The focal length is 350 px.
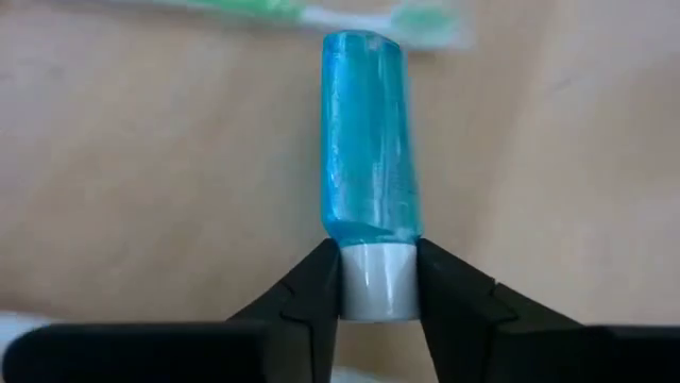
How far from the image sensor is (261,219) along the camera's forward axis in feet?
0.409

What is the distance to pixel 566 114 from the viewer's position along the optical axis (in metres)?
0.185

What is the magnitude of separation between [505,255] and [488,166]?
1.62 inches

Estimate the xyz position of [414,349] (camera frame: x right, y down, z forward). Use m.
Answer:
(0.027, 0.057, 0.127)

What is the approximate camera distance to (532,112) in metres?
0.178

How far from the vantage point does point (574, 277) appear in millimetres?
156

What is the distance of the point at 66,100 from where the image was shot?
11.7cm

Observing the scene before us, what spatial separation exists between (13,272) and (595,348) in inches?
5.50

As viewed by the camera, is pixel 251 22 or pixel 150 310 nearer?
pixel 150 310

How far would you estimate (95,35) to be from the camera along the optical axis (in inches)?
4.95

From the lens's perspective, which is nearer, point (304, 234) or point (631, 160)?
point (304, 234)

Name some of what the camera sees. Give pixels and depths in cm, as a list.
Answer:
- small blue tube (366,138): 10.2 cm

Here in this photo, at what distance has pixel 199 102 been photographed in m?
0.130

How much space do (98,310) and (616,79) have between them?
28.0 centimetres

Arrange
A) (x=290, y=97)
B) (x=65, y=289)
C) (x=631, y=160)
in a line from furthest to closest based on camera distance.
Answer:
(x=631, y=160) > (x=290, y=97) > (x=65, y=289)

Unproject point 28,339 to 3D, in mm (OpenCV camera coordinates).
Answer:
(-33, 15, 36)

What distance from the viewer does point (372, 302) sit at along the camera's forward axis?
9.1cm

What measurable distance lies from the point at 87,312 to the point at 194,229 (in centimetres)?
3.8
